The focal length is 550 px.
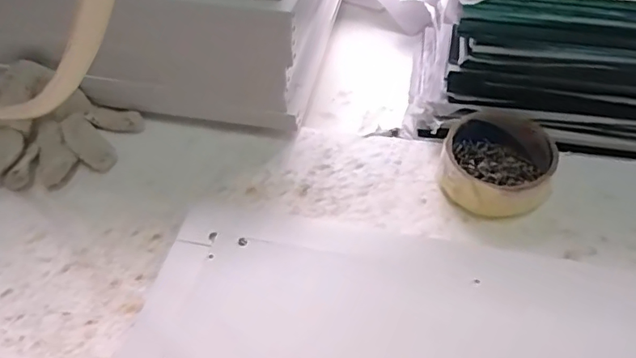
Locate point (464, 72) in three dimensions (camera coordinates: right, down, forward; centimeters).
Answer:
(12.4, -9.0, 46.0)

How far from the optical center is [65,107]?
1.549ft

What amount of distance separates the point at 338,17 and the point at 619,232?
386mm

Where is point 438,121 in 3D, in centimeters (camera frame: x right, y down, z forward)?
(10.4, -5.0, 47.3)

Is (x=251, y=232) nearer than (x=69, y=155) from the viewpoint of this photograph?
Yes

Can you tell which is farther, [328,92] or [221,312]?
[328,92]

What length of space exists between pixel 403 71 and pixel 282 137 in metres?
0.171

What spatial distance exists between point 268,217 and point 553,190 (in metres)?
0.227

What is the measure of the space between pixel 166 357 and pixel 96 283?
0.088 metres

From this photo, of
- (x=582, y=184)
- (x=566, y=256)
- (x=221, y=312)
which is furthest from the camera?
(x=582, y=184)

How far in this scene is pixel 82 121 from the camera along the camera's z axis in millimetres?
481

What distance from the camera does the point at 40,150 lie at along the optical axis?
0.465 meters

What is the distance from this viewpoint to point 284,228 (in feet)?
1.354

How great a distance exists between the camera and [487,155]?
1.489 feet

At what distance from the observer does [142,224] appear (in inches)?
16.57

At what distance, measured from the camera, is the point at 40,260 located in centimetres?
40.4

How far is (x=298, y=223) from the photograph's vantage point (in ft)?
1.372

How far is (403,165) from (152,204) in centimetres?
20.8

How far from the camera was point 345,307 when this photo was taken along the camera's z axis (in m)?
0.366

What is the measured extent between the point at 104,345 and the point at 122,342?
0.043ft

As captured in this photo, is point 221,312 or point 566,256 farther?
point 566,256

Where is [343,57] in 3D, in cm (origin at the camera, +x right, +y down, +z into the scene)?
(2.8, -13.1, 59.4)

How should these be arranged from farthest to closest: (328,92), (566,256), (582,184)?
(328,92)
(582,184)
(566,256)
